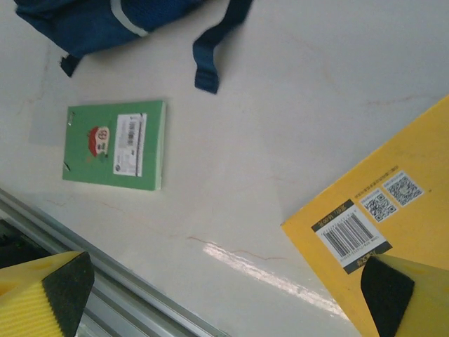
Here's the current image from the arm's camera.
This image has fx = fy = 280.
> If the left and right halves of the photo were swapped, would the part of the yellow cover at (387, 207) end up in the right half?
no
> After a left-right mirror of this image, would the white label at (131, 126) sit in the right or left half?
right
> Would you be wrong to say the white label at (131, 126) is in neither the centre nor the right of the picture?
no
